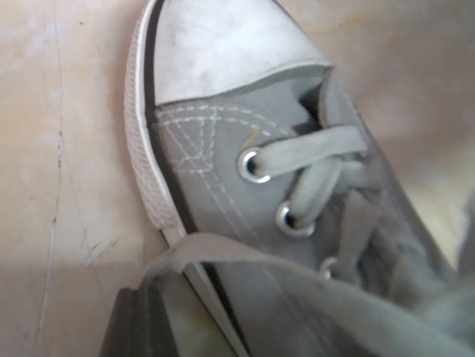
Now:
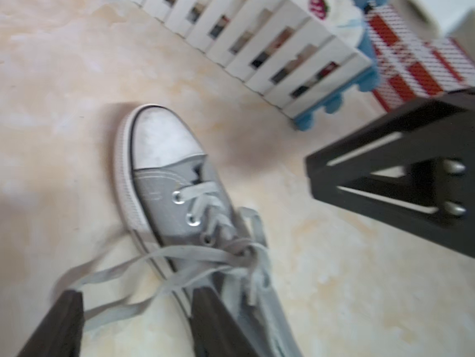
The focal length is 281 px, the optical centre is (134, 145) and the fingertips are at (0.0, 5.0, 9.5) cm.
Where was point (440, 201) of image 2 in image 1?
out of view
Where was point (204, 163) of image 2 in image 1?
[327, 85]
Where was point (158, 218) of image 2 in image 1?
[202, 210]
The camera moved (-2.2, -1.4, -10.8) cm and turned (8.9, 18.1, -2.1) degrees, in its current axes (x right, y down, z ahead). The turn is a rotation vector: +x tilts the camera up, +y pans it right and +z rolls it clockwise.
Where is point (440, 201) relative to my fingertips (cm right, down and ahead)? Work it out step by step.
Match in image 1: out of view, so can't triangulate
Depth ≈ 16.2 cm
Right of the camera ≈ 17.7 cm
Down from the camera ≈ 3.0 cm
From the fingertips = (right, down, depth) − fingertips = (17.7, 3.0, 16.2) − (0.0, 5.0, 9.5) = (17.7, -2.0, 6.7) cm
Would closing now pinch that exact spot? no
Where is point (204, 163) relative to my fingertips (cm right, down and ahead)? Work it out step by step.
Match in image 1: (327, 85)
Lens distortion: small, but non-square pixels can throw off triangulation
Depth ≈ 21.6 cm
Right of the camera = (x − centre x) × depth ÷ focal length = (204 − 134) × 21.6 ÷ 281 = 5.4 cm
Down from the camera = (y − centre y) × depth ÷ focal length = (163 − 145) × 21.6 ÷ 281 = 1.4 cm
From the fingertips = (right, down, depth) − fingertips = (5.4, 1.4, 21.6) − (0.0, 5.0, 9.5) = (5.4, -3.6, 12.1) cm
Would closing now pinch that exact spot? no
